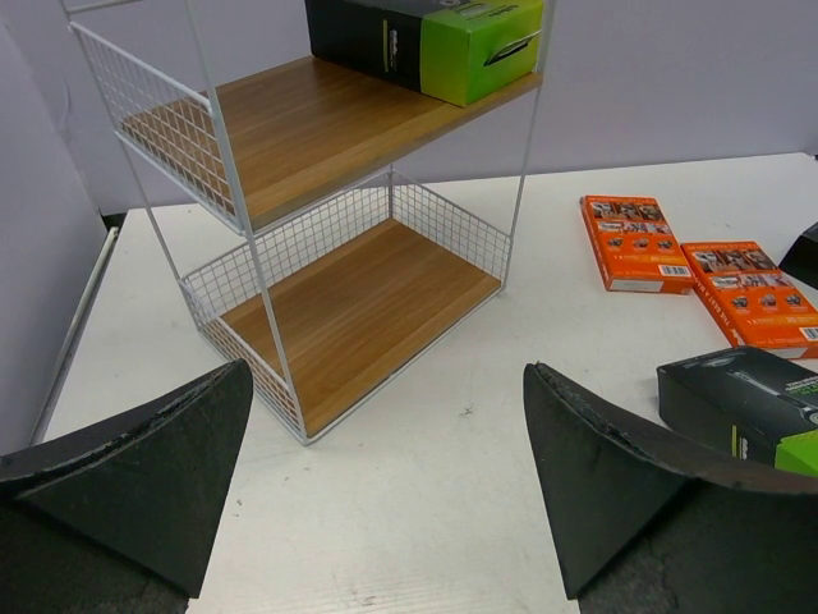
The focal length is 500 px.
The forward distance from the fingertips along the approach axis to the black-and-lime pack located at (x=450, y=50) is 30 cm.
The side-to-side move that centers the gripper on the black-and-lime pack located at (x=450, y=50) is 3 cm right.
